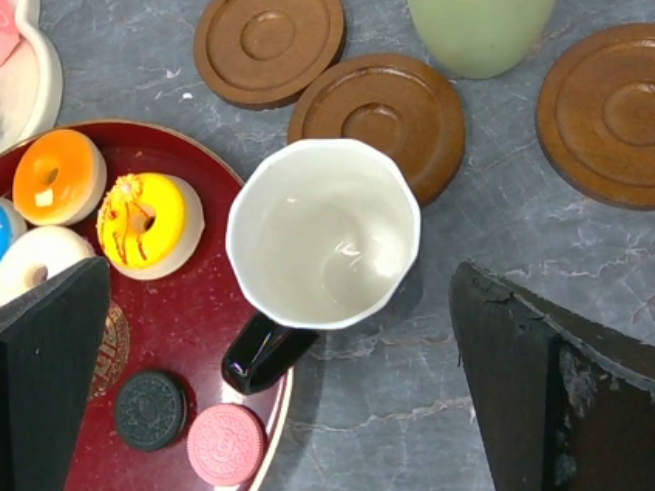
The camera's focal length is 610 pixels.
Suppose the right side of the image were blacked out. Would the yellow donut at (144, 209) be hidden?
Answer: No.
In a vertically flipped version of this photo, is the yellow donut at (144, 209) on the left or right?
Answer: Left.
